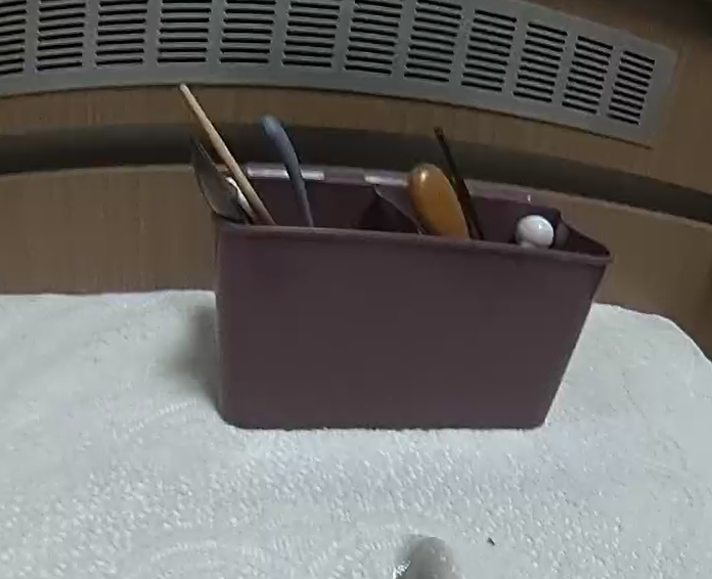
**Question:** Give me the depth of the surface at (417, 374).
**Answer:** Its depth is about 30.2 cm.

**Question:** Which one is more distant from the lens: the surface at (184, 381) or the surface at (423, 77)?
**Answer:** The surface at (423, 77) sits farther back.

**Question:** Between the surface at (423, 77) and the surface at (334, 217), how far is it?
**Answer:** The distance is about 12.7 cm.

**Question:** What distance is there between the surface at (184, 381) and the surface at (417, 374)?
**Answer:** 12.7 cm

